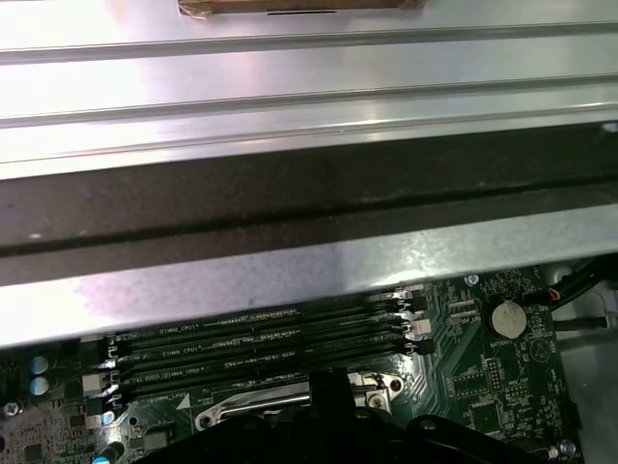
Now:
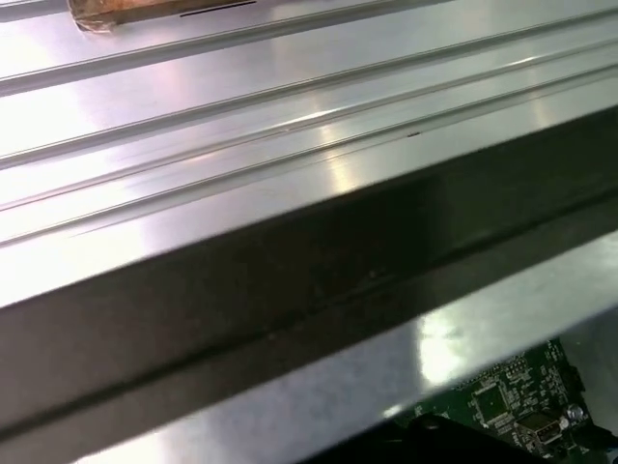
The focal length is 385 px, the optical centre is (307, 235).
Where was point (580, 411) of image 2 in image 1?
[573, 447]
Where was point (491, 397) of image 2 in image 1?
[487, 413]
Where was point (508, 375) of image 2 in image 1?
[507, 396]
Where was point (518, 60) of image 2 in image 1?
[573, 104]
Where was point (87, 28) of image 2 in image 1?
[187, 13]
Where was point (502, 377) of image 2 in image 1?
[501, 397]
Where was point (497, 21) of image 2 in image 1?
[559, 65]
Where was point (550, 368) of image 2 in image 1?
[551, 400]
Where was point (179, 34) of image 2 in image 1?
[263, 30]
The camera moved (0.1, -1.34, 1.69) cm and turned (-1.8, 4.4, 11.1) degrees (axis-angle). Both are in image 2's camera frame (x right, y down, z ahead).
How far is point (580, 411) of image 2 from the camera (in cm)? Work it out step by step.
In image 1: (573, 447)
Lens distortion: small
With the camera's turn undone = (573, 447) rotated by (1.8, -4.4, -11.1) degrees = (560, 373)
Parallax in y = 373 - 411 = -38 px
Pixels from centre = 373 - 235 = 138 px
Depth = (focal length * move down - pixels from centre * move ahead) / parallax = (385 * (-1.34) - 138 * 1.69) / (-38) = (-515.9 - 233.22) / (-38) = -749.12 / (-38) = 19.7 cm
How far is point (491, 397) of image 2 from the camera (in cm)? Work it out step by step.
In image 1: (487, 413)
Lens distortion: small
With the camera's turn undone = (487, 413) rotated by (1.8, -4.4, -11.1) degrees = (478, 360)
Parallax in y = 360 - 397 = -37 px
Pixels from centre = 360 - 235 = 125 px
Depth = (focal length * move down - pixels from centre * move ahead) / parallax = (385 * (-1.34) - 125 * 1.69) / (-37) = (-515.9 - 211.25) / (-37) = -727.15 / (-37) = 19.7 cm
